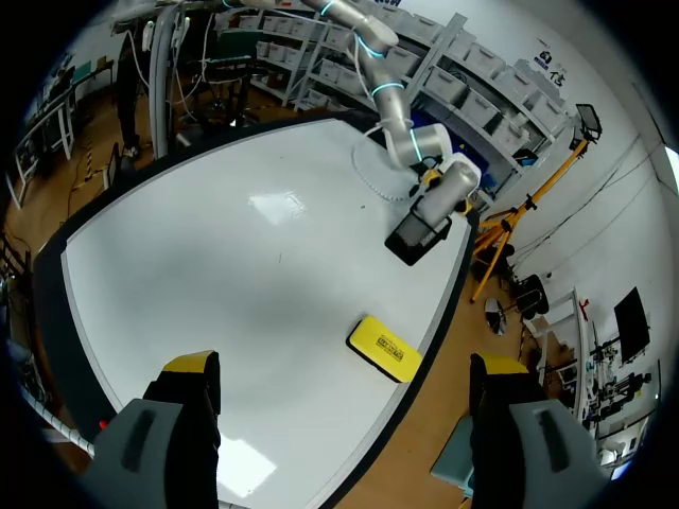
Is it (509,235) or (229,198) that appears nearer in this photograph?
(229,198)

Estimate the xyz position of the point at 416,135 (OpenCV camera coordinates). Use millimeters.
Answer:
(164, -285, 438)

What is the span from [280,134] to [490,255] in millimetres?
2003

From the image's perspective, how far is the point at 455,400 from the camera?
1.111 metres

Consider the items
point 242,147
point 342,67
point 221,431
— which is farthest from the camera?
point 342,67

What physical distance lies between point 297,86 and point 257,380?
2909mm

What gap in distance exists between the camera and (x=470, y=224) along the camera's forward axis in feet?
2.072

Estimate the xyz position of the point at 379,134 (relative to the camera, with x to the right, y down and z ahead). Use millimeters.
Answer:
(128, -467, 734)

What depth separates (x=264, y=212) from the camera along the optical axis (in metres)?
0.361

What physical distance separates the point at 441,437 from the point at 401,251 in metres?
1.310

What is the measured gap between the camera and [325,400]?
24.1 centimetres

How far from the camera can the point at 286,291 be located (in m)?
0.304

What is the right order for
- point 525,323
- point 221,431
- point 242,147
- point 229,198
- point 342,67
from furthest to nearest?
point 525,323
point 342,67
point 242,147
point 229,198
point 221,431

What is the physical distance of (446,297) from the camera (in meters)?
0.415

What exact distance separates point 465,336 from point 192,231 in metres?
1.713

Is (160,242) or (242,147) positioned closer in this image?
(160,242)

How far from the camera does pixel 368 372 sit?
11.10 inches

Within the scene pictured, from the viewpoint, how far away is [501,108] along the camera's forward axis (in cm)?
117.2

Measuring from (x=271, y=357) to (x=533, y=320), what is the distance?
276.0 cm

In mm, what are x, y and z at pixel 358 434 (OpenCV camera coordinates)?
(17, 229, 227)

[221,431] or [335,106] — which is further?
[335,106]

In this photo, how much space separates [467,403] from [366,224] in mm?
1480

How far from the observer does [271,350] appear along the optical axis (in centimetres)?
25.3
